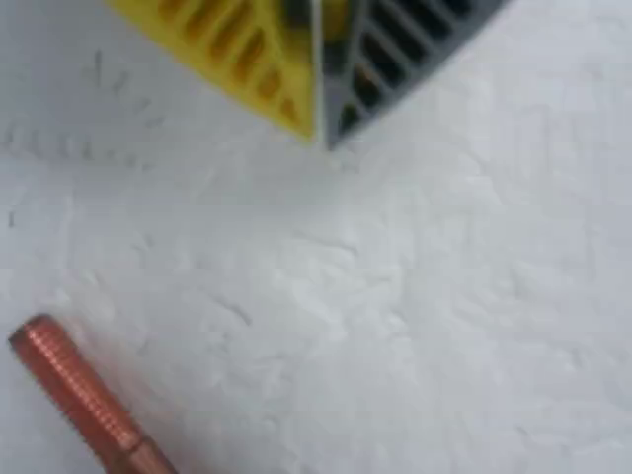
### what is distance of the point at (x=402, y=210) to the camera
The point at (x=402, y=210) sits about 151 mm away.

### what is distance of the point at (x=105, y=309) to the camera
The point at (x=105, y=309) sits about 142 mm away.

### what is distance of the point at (x=116, y=295) to the camera
The point at (x=116, y=295) sits about 143 mm away.

### what is distance of the point at (x=221, y=300) to the camera
The point at (x=221, y=300) sits about 144 mm away.

### what is distance of the point at (x=24, y=307) to the camera
The point at (x=24, y=307) sits about 142 mm away.

